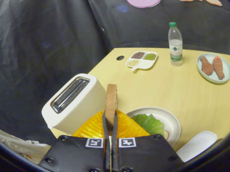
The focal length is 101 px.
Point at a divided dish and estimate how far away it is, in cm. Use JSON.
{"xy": [142, 61], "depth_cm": 51.4}
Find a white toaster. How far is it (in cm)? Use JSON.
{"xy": [73, 103], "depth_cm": 23.0}
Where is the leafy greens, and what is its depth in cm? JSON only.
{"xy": [149, 123], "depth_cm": 24.0}
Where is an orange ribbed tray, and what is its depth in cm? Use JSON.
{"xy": [96, 128], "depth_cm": 9.0}
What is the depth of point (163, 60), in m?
0.480
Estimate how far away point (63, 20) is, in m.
0.678
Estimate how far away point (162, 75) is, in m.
0.406
